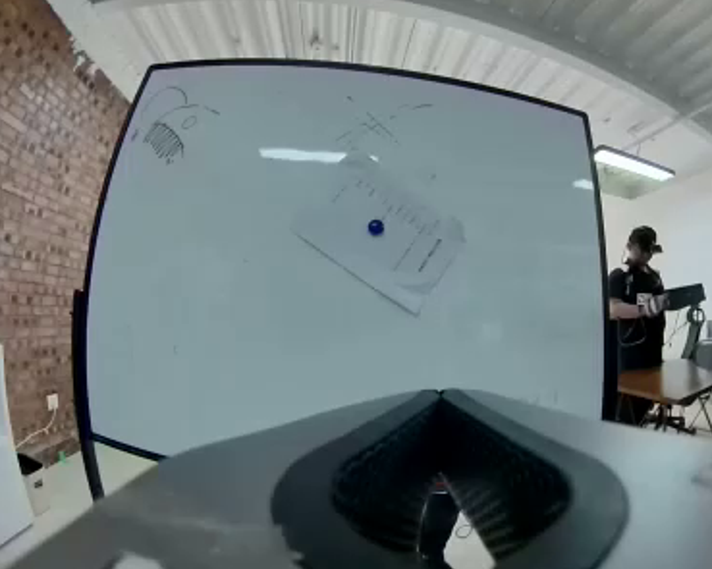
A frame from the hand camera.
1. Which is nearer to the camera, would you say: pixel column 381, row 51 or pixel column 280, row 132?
Pixel column 280, row 132
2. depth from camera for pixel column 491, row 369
Roughly 522 mm
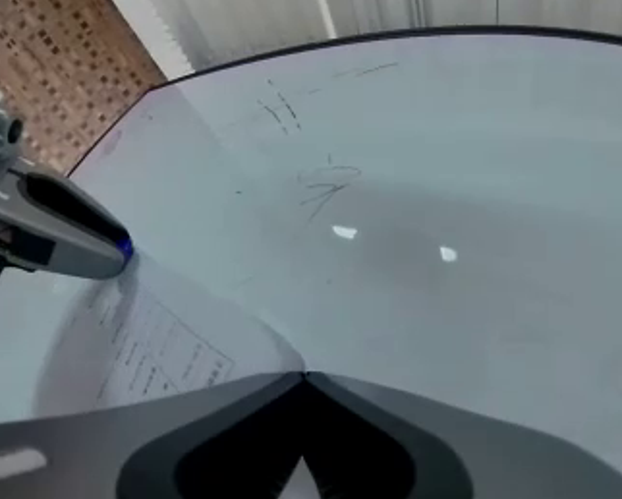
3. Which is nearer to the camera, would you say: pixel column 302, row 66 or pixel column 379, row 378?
Pixel column 379, row 378
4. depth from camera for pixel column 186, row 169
Roughly 301 mm
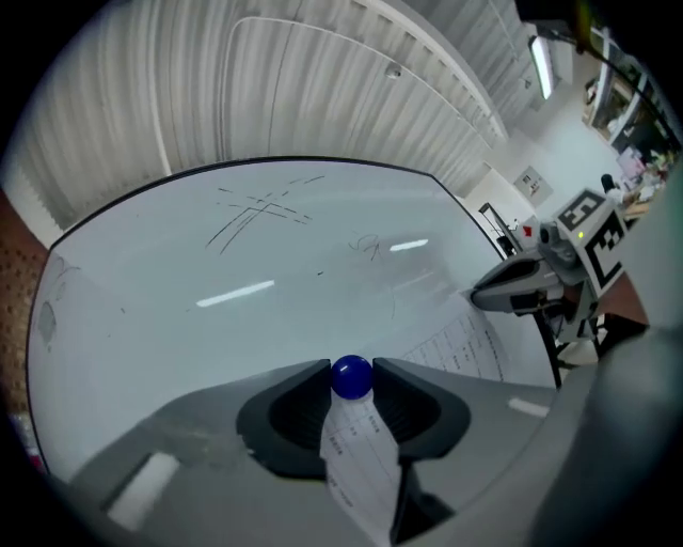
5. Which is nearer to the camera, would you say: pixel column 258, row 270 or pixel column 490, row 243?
Pixel column 258, row 270
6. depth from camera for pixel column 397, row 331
Roughly 161 mm
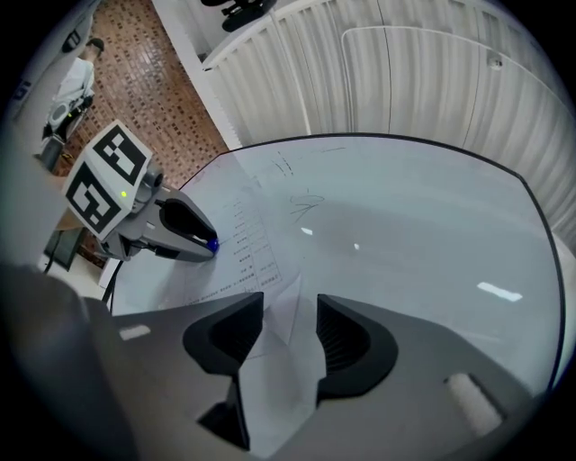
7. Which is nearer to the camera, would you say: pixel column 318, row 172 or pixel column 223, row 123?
Pixel column 318, row 172
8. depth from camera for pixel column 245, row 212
Roughly 217 mm
